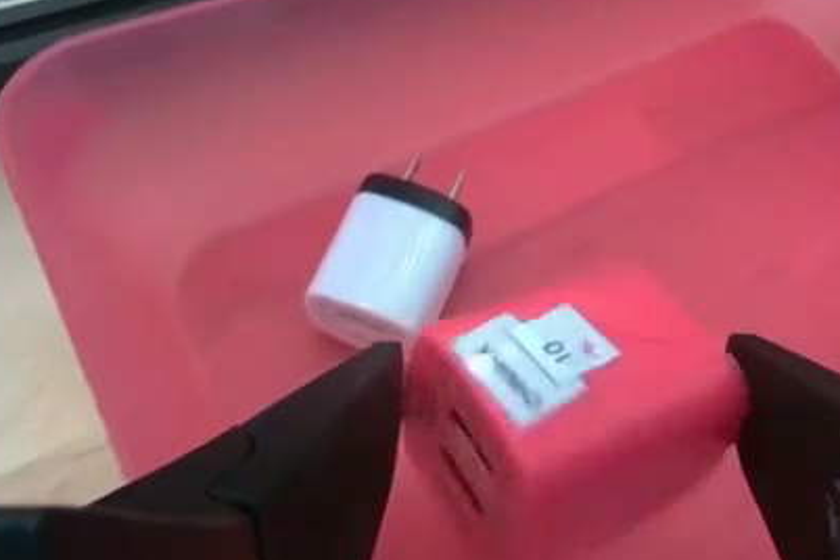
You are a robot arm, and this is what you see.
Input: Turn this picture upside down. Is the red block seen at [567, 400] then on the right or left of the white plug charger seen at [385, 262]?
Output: left
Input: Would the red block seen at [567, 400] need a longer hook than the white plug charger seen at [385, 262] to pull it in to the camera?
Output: no
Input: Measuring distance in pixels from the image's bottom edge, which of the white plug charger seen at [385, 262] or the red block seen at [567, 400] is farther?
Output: the white plug charger
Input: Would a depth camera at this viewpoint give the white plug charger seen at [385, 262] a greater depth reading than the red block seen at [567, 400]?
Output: yes
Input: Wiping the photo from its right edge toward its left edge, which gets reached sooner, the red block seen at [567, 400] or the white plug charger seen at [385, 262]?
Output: the red block
